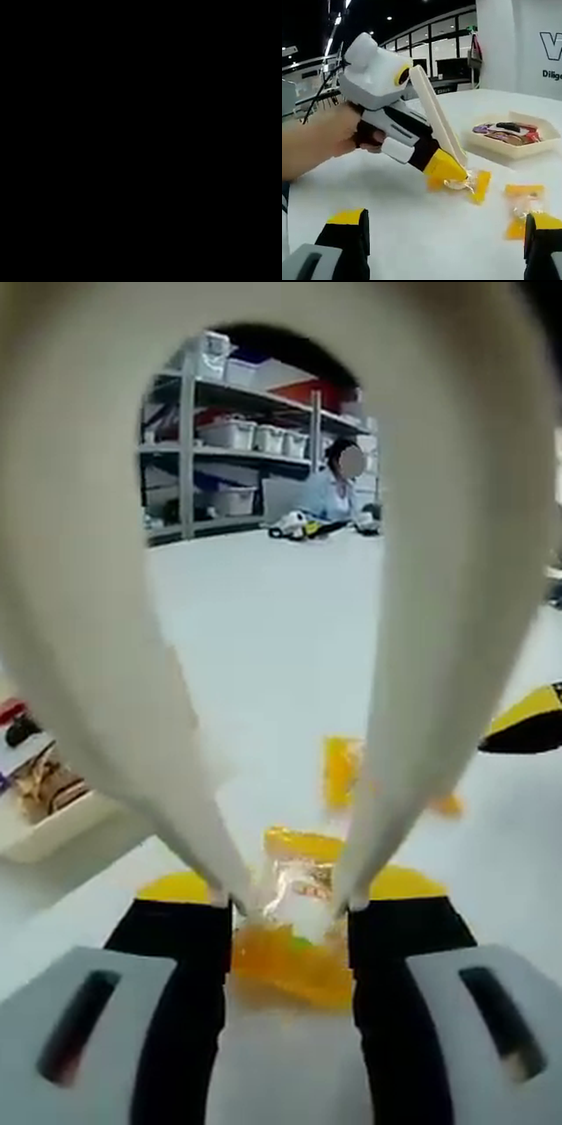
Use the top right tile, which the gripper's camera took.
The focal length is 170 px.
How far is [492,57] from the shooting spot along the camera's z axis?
2.25 m

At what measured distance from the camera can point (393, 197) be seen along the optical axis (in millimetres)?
201

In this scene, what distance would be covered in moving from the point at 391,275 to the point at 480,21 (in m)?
3.08

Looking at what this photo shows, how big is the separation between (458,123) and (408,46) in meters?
4.64

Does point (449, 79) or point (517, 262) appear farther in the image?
point (449, 79)

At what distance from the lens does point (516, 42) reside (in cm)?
188.4

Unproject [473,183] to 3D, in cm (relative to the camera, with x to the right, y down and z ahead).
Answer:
(6.3, 5.3, 19.3)

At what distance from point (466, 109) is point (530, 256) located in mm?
565

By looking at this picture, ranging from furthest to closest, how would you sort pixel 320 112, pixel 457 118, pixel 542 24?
pixel 542 24, pixel 457 118, pixel 320 112

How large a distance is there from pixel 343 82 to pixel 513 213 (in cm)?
23.4

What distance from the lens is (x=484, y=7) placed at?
197.5cm

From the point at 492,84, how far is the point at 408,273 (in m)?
2.77

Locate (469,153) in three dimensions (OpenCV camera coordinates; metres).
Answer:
(0.085, 0.023, 0.287)

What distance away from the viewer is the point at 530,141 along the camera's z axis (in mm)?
248

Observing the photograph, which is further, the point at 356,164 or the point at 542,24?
the point at 542,24

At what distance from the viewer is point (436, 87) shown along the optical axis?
2.25m

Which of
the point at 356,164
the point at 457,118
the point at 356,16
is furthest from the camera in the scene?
the point at 356,16

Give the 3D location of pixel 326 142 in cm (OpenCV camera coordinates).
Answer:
(-11.7, 0.3, 17.9)

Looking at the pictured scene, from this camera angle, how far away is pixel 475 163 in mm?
253

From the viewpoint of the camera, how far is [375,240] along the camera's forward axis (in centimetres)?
14.1

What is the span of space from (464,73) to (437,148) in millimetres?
2899

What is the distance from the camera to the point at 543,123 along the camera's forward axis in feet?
1.01

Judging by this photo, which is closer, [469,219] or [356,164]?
[469,219]
